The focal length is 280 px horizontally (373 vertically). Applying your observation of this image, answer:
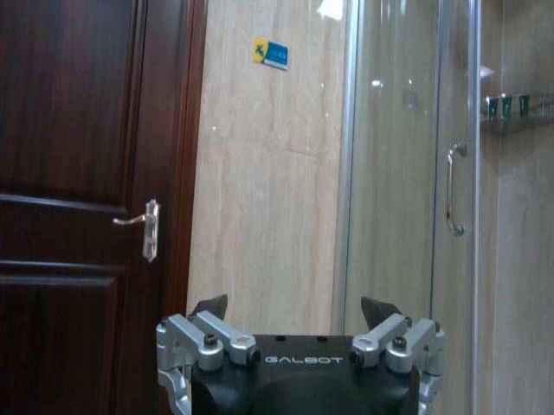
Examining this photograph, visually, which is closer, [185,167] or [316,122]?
[185,167]

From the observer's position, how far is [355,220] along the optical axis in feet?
3.19

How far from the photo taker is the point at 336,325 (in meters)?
0.98

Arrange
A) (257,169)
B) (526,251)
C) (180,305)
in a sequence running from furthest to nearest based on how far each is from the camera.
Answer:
(526,251) > (257,169) > (180,305)

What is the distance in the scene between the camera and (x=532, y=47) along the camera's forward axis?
1.24 m

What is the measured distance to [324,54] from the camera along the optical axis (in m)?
1.02

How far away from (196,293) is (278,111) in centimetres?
51.4

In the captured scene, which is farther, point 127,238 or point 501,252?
point 501,252

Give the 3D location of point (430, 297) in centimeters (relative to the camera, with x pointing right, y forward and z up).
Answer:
(34.9, 64.9, -15.4)

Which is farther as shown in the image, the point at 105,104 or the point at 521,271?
the point at 521,271

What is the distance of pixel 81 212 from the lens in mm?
852

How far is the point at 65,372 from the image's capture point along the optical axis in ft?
2.73

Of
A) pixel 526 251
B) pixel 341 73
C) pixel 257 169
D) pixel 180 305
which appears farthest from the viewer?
pixel 526 251

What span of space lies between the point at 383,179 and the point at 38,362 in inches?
43.01

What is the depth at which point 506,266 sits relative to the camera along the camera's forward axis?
1247mm

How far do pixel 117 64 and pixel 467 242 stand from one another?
104.4cm

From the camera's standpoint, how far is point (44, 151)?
0.83 meters

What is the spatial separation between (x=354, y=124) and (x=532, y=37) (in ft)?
3.13

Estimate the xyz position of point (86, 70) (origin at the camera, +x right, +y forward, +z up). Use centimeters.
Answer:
(-59.5, 86.6, 32.2)

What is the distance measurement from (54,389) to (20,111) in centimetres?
61.8

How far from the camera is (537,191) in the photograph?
1170 millimetres

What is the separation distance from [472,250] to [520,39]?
117.6 cm

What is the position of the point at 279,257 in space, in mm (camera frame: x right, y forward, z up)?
(-3, 938, -119)
